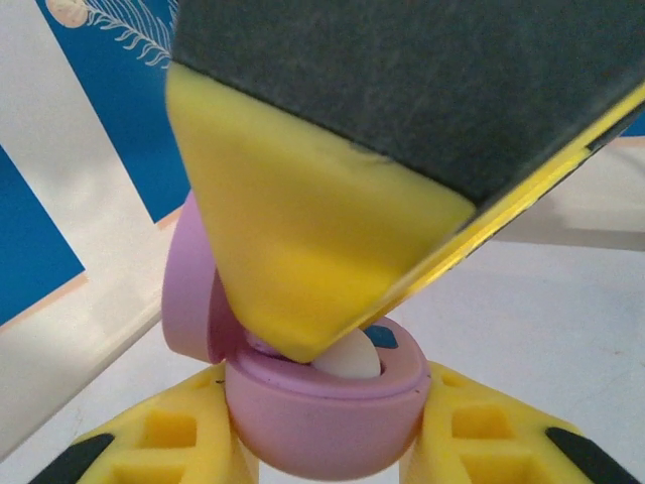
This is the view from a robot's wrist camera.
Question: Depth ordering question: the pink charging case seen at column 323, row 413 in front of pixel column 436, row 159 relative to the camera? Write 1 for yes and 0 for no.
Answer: 0

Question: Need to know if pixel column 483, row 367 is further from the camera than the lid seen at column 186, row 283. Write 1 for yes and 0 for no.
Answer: 1

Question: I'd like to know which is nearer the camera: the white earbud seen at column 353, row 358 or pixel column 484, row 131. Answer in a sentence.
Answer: In the comparison between the white earbud seen at column 353, row 358 and pixel column 484, row 131, the closer to the camera is pixel column 484, row 131.

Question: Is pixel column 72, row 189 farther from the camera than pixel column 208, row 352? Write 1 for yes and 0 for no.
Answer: 1

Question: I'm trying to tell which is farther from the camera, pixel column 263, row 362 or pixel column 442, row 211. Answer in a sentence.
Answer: Checking pixel column 263, row 362 against pixel column 442, row 211, the farther from the camera turns out to be pixel column 263, row 362.

